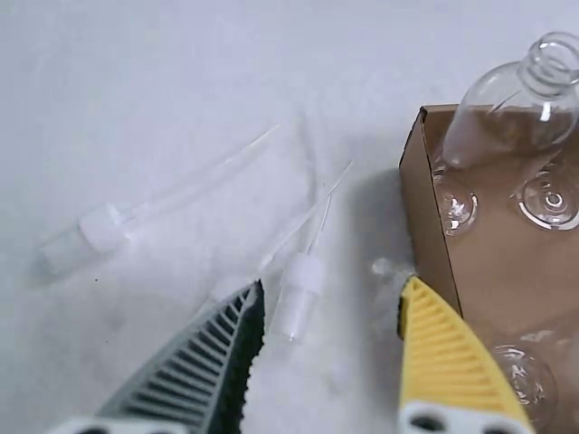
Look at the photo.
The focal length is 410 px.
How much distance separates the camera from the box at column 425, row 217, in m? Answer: Roughly 0.195 m from the viewpoint.
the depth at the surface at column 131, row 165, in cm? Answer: 24.1 cm, roughly.
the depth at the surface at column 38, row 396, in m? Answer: I'd say 0.186 m.
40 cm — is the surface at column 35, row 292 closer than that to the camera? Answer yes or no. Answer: Yes
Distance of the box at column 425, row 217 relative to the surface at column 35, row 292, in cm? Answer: About 19.7 cm, straight-line.
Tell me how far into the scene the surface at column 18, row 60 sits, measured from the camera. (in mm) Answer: 278 mm from the camera.
